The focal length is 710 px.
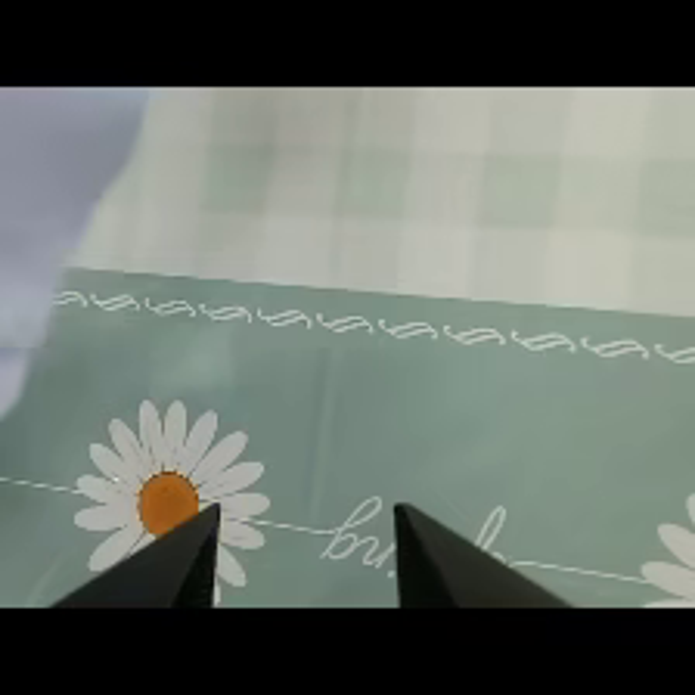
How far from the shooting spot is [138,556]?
0.507 ft

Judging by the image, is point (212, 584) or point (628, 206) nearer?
point (212, 584)

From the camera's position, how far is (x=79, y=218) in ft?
1.436

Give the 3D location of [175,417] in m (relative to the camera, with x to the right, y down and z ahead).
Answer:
(-0.075, 0.018, 0.419)

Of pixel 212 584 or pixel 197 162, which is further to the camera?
pixel 197 162

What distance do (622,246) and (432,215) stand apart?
98mm

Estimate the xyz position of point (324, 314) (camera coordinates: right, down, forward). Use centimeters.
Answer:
(1.3, -4.0, 40.3)

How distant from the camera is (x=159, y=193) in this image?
0.429 m

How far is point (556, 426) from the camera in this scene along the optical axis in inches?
14.46

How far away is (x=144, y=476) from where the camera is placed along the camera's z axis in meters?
0.422

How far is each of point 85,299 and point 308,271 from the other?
0.140 metres

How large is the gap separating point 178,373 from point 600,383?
9.15 inches

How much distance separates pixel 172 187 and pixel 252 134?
5.7 centimetres

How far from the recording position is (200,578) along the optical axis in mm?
168

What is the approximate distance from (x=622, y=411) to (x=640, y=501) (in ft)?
0.149

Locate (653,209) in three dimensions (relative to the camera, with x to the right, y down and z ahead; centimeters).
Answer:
(17.9, -9.0, 36.3)

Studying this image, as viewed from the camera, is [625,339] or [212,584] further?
[625,339]

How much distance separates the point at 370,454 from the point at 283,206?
5.96 inches

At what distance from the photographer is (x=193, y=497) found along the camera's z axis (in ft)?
1.353

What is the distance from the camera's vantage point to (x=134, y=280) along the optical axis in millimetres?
429

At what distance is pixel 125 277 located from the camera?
16.94 inches
